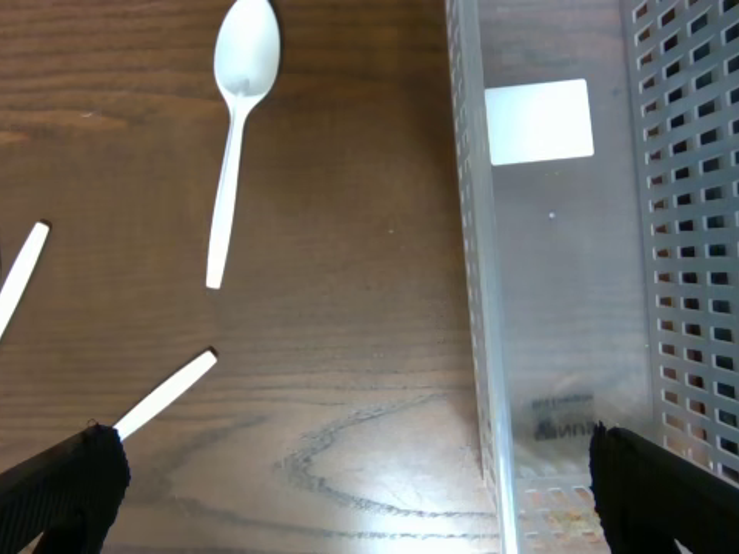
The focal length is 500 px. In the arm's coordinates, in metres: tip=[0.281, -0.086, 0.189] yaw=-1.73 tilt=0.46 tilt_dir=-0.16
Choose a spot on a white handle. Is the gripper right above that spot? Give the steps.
White handle: at (14, 285)
Spot straight below the gripper: (348, 338)
Error right in the picture ≈ -0.201 m
Error up in the picture ≈ 0.027 m
Picture right, in the arm's axes = (cos(yaw), sin(yaw)) = (cos(-1.73), sin(-1.73)) = (-0.159, -0.987)
Picture up, in the arm's axes = (-sin(yaw), cos(yaw)) = (0.987, -0.159)
Move = error right × picture right + error up × picture up = -0.201 × (-0.159, -0.987) + 0.027 × (0.987, -0.159) = (0.059, 0.194) m
Goal = tip + move = (0.281, -0.086) + (0.059, 0.194) = (0.340, 0.108) m
Length of the move = √(0.059² + 0.194²) = 0.203 m
Lined up (within 0.02 m)? 0.203 ≥ 0.02, so no
